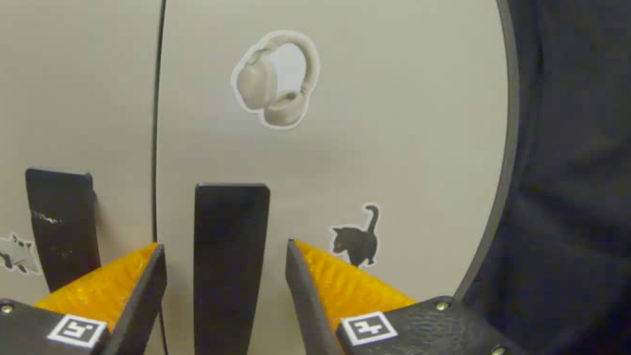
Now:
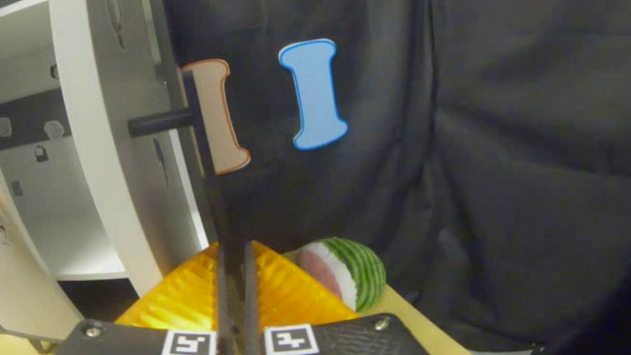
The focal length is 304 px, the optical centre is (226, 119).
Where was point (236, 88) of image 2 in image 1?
hidden
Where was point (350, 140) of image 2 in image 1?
hidden
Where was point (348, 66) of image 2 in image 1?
hidden
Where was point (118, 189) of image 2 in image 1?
moved
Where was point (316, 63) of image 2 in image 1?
hidden
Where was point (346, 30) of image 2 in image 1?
hidden
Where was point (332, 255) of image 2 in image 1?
hidden
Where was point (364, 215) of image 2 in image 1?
hidden
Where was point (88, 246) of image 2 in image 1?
hidden
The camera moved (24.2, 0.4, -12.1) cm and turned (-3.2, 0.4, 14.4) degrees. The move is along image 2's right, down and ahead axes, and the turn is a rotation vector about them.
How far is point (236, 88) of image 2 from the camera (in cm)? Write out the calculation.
Match in image 1: hidden, so can't triangulate
Depth by eye ≈ 60.7 cm
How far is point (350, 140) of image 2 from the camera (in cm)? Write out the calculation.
Match in image 1: hidden, so can't triangulate
Depth by eye ≈ 63.7 cm
